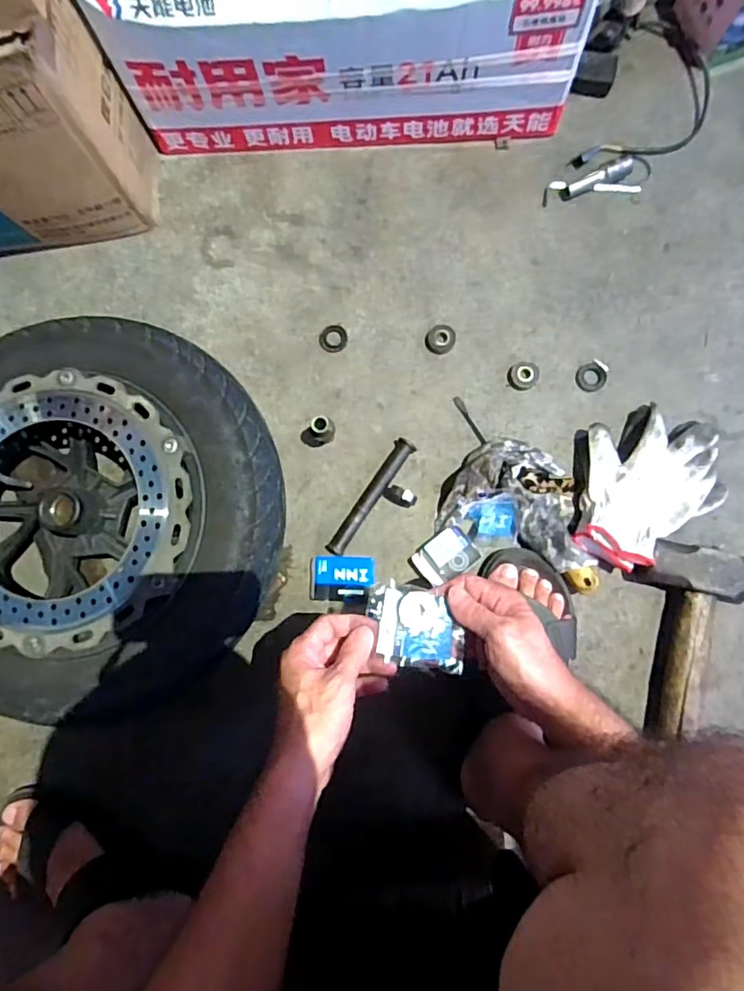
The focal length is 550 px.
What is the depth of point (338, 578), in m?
0.58
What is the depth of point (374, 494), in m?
0.58
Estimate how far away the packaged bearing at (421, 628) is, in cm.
46.2
